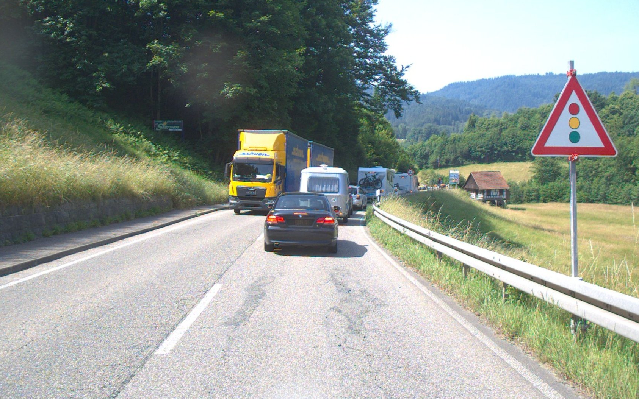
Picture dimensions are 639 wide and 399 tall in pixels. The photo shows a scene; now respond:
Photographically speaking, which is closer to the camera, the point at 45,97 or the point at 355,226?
the point at 355,226

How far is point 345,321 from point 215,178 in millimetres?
35439

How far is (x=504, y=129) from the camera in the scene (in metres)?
5.64

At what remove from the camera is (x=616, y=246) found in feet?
219

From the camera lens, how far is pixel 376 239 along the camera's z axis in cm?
1831

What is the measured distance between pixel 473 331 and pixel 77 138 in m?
27.5

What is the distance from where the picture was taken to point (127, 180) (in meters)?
22.7

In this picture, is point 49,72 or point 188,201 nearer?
point 188,201

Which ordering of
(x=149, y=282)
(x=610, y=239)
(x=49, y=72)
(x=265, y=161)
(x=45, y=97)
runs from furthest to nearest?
(x=610, y=239), (x=49, y=72), (x=45, y=97), (x=265, y=161), (x=149, y=282)

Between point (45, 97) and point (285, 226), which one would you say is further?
point (45, 97)

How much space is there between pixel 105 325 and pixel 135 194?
1740 centimetres

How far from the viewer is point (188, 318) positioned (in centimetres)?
698

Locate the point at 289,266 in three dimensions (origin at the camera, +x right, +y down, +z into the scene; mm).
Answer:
(-583, 1230, 11783)

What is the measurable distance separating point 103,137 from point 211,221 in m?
15.3

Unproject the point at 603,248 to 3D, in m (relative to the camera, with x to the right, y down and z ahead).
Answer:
(29.82, 4.88, 64.76)

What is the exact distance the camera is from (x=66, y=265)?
11.3m

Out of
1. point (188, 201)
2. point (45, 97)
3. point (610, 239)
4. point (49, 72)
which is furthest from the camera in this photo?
point (610, 239)

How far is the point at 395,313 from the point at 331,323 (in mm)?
1088

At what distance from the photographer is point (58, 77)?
4484 centimetres

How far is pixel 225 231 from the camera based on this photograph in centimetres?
2003

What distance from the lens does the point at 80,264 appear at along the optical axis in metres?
11.6

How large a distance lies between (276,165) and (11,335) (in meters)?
23.5

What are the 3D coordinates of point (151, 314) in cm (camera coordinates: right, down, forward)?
(-200, 130, 728)
